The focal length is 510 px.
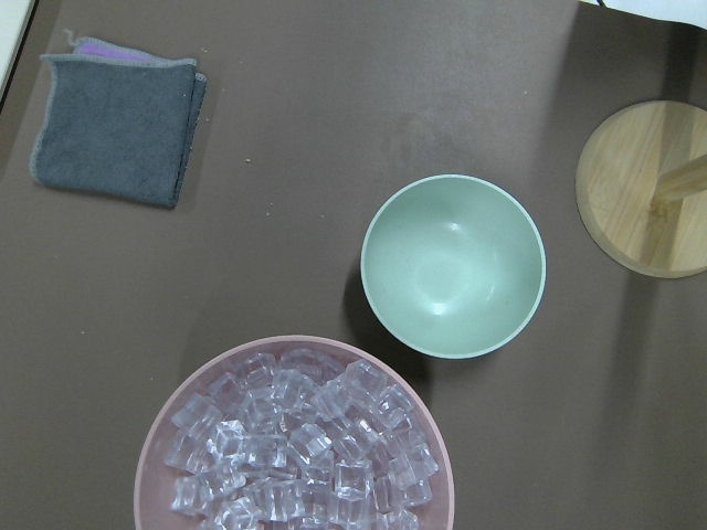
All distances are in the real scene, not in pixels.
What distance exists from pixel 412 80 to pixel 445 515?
13.46 inches

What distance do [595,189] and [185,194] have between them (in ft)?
1.133

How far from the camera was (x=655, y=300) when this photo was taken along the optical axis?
1.397ft

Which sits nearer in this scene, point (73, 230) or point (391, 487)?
point (391, 487)

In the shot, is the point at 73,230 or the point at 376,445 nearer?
the point at 376,445

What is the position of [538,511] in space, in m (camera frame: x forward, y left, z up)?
(0.407, -0.147, -0.199)

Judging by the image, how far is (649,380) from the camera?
419 millimetres

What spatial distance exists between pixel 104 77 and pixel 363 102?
0.223 meters

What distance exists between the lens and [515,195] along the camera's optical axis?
1.428 feet

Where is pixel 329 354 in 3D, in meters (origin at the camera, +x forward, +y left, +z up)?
(0.341, 0.017, -0.061)

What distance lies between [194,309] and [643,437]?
0.381m

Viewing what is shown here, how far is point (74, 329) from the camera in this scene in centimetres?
42.2

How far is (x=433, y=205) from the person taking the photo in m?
0.403

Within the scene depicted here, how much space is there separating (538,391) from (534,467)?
0.060 metres

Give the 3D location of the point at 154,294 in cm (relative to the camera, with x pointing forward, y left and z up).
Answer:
(42.5, 16.7, -2.6)

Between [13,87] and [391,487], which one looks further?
[13,87]

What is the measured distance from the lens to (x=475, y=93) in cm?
44.5

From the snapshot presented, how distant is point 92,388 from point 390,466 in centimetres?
25.0

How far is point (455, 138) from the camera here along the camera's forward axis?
0.440m

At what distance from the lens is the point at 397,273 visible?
0.413m

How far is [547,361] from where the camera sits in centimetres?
42.0
